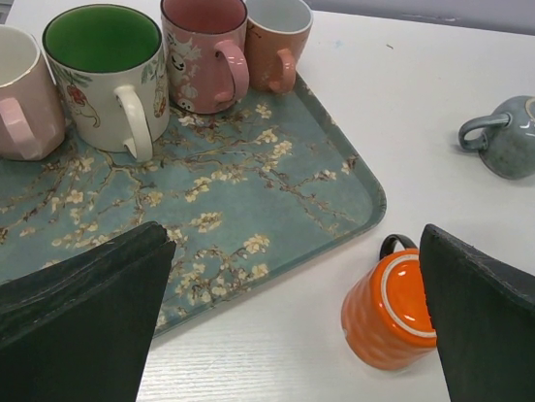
A curtain is raised over the photo from its bottom edge. Which of the orange mug located at (390, 333) or the pink mug located at (202, 8) gets covered first? -> the orange mug
If the orange mug located at (390, 333) stays put and the pink mug located at (202, 8) is nudged sideways toward it, is the pink mug located at (202, 8) nudged left or right? -> right
For a viewer looking at a mirror reflection of this photo, which item sits on the right-hand side, the orange mug located at (390, 333) or the pink mug located at (202, 8)? -> the pink mug
